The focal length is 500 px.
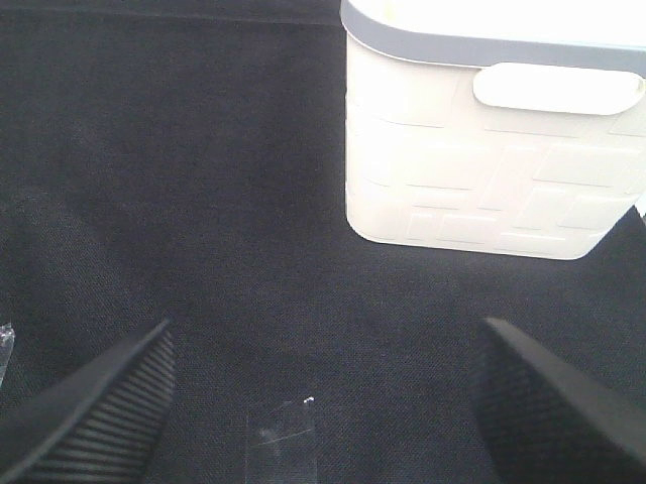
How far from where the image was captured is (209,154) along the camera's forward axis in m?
0.508

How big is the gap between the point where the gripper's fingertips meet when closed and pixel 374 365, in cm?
27.0

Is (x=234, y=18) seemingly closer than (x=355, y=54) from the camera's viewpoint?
No

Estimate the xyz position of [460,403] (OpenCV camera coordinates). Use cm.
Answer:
(9.8, 12.8, 36.2)

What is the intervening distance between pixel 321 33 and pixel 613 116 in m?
0.432

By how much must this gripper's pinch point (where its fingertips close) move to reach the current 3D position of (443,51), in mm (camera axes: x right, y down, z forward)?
(66, -127, 160)

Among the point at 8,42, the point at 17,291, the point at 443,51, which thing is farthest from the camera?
the point at 8,42

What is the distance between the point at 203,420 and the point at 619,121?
12.90 inches

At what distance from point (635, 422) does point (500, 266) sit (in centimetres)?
38.0

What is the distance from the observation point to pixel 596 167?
34.3 centimetres

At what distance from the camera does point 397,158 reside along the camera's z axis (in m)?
0.355

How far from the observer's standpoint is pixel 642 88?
0.283 m

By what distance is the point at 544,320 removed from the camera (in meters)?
0.409

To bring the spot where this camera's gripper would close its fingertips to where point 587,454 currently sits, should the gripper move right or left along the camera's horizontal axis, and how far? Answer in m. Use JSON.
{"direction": "right", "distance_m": 0.039}

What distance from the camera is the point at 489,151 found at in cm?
34.0

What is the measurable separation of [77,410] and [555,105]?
30.0cm

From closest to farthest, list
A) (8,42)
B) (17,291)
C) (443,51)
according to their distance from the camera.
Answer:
(443,51)
(17,291)
(8,42)

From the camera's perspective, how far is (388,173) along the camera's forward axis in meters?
0.369

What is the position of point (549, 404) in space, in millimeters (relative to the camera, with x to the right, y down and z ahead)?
(38, 31, 87)

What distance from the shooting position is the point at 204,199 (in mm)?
471

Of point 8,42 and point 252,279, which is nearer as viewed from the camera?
point 252,279

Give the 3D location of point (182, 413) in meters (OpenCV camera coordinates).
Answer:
(-0.097, 0.130, 0.348)

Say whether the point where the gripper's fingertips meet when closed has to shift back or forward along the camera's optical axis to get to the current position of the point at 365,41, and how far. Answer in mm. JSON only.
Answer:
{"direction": "forward", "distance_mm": 169}

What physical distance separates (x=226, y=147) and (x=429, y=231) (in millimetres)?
225

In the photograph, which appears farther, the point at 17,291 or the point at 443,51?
the point at 17,291

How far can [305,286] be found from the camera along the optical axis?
0.417 m
